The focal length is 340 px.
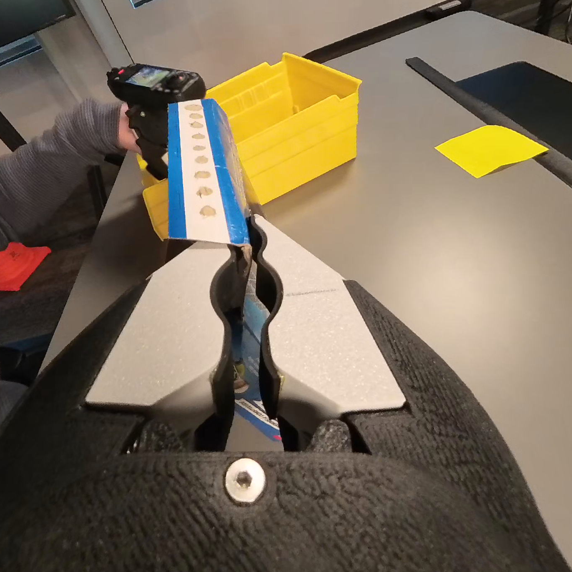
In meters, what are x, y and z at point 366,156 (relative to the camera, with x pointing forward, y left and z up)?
(0.453, -0.106, 0.179)

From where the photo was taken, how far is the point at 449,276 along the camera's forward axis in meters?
0.318

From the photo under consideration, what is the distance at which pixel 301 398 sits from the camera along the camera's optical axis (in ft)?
0.236

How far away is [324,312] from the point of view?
8.8 centimetres

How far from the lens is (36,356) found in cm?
48.5

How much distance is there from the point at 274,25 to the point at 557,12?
1747 mm

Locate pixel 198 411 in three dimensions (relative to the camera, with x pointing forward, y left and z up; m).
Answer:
(0.073, 0.019, -0.026)

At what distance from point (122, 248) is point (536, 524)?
1.623ft

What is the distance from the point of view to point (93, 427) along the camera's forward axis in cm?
6.1

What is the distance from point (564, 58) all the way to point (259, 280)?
2.034 ft

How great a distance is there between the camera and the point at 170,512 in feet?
0.162

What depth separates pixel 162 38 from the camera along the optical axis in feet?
7.382

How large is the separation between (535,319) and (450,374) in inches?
9.93

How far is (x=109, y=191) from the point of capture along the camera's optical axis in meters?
2.074

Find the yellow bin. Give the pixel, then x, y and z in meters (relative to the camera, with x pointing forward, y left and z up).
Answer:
[303, 128], at (0.380, -0.018, 0.187)

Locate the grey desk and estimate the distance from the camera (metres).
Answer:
[433, 280], 0.319 metres

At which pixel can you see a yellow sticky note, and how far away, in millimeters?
(489, 150), 400 millimeters
